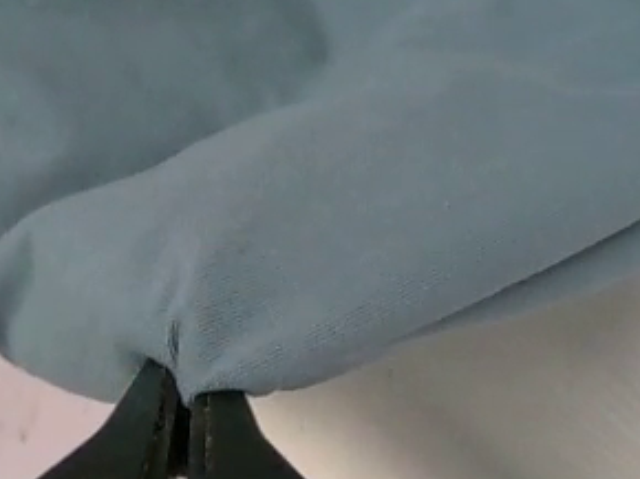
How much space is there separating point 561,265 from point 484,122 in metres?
0.042

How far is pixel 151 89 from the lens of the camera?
23.5cm

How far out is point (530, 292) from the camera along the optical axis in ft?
0.739

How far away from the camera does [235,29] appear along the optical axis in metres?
0.258

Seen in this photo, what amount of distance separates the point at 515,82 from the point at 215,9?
3.51 inches

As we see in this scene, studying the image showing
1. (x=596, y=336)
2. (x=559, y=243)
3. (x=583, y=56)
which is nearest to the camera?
(x=559, y=243)

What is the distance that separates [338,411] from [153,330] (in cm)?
18.9

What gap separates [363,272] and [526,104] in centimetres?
8.2

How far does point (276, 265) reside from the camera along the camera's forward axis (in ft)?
0.545

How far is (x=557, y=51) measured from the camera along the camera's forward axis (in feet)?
0.823

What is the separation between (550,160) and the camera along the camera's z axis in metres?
0.219

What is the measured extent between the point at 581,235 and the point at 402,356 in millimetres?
108

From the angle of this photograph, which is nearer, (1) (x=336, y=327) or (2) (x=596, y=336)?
(1) (x=336, y=327)

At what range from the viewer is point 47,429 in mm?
404

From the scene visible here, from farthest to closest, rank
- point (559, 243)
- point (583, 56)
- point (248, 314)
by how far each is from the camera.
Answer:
point (583, 56) → point (559, 243) → point (248, 314)

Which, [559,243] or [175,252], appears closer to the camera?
[175,252]

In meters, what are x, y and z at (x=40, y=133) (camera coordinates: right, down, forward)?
(-0.069, -0.026, 0.210)

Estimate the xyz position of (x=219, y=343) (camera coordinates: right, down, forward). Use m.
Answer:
(-0.017, 0.018, 0.145)

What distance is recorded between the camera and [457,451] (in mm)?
297

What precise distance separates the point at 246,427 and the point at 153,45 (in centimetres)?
16.1

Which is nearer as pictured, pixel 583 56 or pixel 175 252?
pixel 175 252

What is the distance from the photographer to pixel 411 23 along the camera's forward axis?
0.270 meters

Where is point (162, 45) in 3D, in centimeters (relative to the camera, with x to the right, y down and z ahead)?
(-4.5, -5.5, 24.3)
